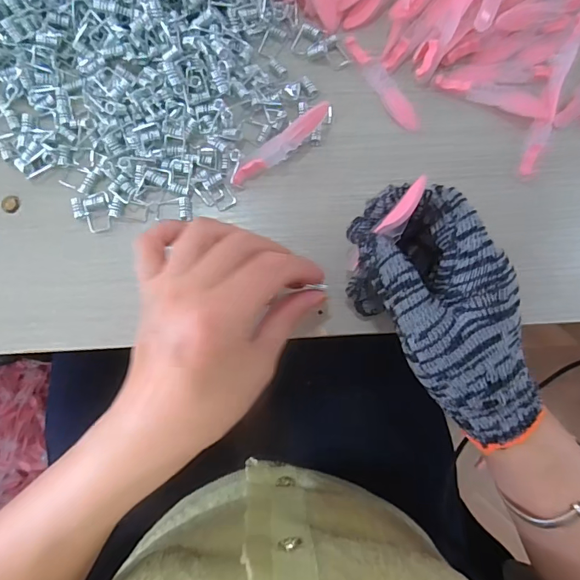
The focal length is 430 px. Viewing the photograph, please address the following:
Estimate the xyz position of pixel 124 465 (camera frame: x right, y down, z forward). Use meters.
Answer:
(-0.083, 0.088, 0.218)

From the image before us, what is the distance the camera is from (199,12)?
28.3cm

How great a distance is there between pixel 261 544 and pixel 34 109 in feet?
1.023

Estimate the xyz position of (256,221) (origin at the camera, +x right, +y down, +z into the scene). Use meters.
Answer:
(-0.022, -0.046, 0.290)

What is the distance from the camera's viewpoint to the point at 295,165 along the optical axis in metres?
0.293

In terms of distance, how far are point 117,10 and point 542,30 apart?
0.290 meters

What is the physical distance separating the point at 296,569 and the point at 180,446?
3.77 inches

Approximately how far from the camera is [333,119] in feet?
0.979

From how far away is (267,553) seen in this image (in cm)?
25.3

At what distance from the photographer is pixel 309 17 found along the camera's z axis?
306mm

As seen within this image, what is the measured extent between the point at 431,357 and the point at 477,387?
2.8 centimetres

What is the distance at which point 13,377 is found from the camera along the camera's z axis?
86.4cm

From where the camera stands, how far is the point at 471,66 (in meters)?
0.305

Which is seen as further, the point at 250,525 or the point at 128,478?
the point at 250,525

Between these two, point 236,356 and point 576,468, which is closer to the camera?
point 236,356

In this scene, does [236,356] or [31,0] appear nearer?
[236,356]

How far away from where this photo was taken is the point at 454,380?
21.7 cm

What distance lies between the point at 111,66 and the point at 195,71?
5.5 centimetres

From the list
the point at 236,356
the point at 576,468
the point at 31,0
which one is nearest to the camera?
the point at 236,356

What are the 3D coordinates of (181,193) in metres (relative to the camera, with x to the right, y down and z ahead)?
(-0.071, -0.063, 0.283)

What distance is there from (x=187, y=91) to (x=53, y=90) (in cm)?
8.8

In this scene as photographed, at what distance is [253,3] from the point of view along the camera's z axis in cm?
28.8

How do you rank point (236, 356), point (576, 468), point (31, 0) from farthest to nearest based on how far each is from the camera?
point (31, 0) → point (576, 468) → point (236, 356)
